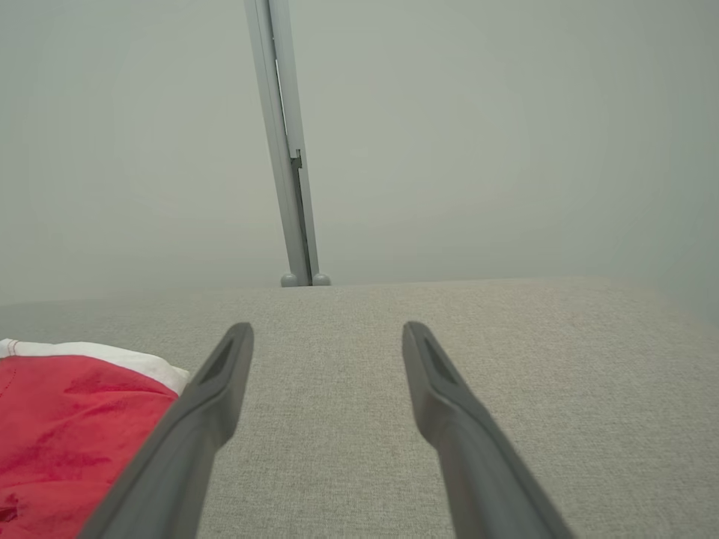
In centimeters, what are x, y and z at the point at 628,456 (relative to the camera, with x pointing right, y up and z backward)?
(17.1, -11.9, -23.9)

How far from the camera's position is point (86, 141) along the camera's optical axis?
0.714 m

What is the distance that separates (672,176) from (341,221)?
0.601 meters

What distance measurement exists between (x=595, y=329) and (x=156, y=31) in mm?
800

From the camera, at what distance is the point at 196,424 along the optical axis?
2.67 inches

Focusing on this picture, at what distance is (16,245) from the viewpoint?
809 millimetres

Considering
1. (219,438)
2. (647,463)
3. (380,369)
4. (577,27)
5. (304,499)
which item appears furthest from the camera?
(577,27)

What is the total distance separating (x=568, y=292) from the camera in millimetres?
454

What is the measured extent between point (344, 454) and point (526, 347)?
0.649 feet

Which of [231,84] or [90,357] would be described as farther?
[231,84]

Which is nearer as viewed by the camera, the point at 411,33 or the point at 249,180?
the point at 411,33

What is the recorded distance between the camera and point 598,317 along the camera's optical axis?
39.6cm

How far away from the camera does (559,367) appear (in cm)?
31.8

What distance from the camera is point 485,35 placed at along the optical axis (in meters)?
0.631

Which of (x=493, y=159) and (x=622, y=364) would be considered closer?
(x=622, y=364)

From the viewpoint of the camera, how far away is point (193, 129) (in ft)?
2.319

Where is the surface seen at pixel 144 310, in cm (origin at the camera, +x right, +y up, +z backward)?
(-28.3, -5.3, -45.5)

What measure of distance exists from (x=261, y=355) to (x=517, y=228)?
606 millimetres

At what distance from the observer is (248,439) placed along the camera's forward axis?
9.90 inches

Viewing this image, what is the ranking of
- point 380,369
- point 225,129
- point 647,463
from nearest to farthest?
point 647,463
point 380,369
point 225,129

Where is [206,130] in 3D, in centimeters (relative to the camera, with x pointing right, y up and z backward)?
(-29.8, 26.9, -70.8)

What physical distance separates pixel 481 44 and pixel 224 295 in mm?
567

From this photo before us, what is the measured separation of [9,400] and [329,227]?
1.998 feet
